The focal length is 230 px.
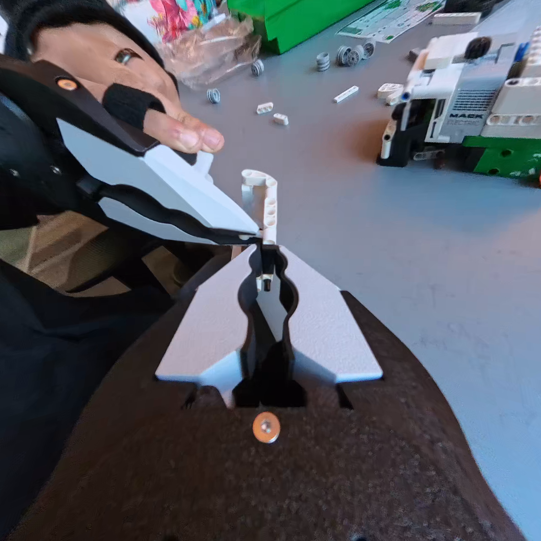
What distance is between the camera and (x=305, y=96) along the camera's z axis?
0.315 meters

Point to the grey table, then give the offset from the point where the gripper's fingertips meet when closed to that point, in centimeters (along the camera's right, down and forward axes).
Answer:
[410, 263], offset (10.3, 1.0, 1.3)

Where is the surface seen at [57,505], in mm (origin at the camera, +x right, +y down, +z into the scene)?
(-40, 44, 42)

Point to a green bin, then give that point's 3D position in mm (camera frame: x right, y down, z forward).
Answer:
[292, 23], at (37, -407, 374)

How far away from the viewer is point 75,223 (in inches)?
69.02

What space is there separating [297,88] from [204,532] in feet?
1.412

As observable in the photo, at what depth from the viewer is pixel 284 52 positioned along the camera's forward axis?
0.403 metres

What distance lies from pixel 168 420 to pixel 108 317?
0.831ft

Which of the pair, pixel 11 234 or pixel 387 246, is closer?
pixel 387 246

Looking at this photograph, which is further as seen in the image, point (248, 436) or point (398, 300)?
point (398, 300)

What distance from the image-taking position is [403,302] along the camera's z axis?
15.4 cm

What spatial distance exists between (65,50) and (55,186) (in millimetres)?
72

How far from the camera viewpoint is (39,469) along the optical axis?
0.531ft

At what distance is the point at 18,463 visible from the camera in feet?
0.514

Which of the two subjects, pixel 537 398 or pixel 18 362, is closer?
pixel 537 398

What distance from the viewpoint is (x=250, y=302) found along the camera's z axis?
10.7 cm

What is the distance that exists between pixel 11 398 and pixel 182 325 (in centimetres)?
19.7

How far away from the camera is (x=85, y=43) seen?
0.414 feet

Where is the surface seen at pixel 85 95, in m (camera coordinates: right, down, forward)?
(-0.079, -0.075, 0.097)
